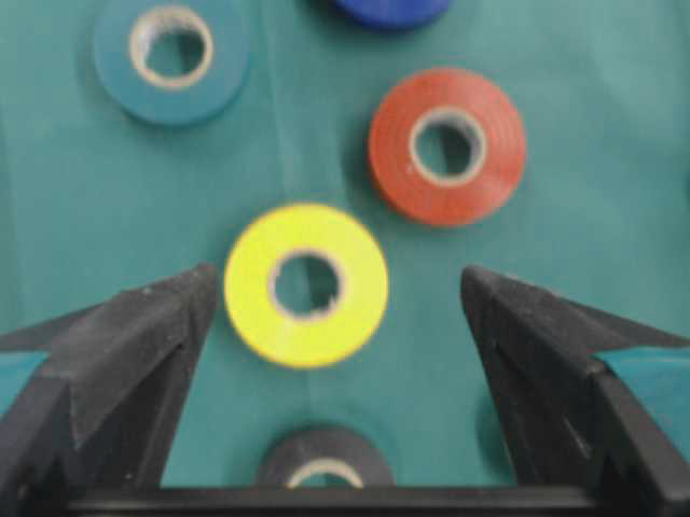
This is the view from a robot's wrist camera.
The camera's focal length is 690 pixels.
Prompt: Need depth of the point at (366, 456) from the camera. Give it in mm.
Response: 320mm

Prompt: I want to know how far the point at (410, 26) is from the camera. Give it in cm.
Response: 34.1cm

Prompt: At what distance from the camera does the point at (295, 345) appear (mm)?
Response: 319mm

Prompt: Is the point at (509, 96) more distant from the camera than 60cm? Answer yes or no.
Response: no

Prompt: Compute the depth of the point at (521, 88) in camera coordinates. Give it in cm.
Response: 35.2cm

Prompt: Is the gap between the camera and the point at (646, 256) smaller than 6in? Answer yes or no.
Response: no

